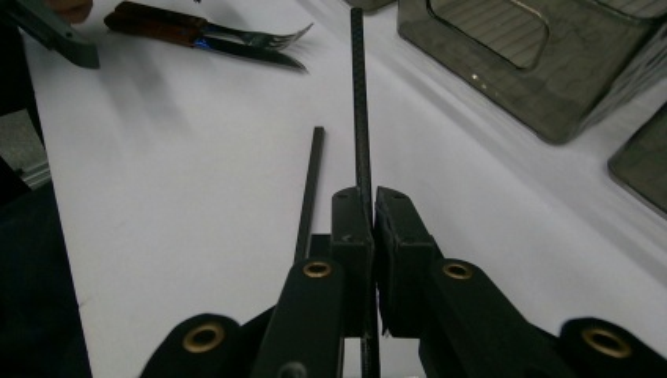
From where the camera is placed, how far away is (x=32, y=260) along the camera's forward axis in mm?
247

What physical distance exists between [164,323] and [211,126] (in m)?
0.128

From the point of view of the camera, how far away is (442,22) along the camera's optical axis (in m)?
0.216

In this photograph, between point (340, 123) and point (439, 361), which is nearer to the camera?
point (439, 361)

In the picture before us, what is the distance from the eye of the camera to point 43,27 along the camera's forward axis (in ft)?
0.611

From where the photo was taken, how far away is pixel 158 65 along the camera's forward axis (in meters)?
0.278

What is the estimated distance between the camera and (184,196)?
0.206 m

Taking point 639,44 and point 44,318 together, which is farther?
point 44,318

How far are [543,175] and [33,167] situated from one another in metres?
1.294

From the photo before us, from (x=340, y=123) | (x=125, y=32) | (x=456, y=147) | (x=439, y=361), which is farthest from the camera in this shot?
(x=125, y=32)

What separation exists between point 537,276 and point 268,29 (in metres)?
0.265

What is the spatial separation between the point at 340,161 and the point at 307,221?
0.142 ft

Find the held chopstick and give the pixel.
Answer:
(359, 128)

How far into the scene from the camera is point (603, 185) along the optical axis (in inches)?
7.04

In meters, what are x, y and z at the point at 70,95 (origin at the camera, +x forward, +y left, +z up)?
(0.269, 0.209, 0.074)

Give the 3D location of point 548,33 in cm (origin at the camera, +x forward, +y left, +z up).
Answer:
(16.3, -10.3, 7.4)

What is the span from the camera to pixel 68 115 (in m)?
0.257

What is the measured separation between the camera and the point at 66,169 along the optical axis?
22.8cm
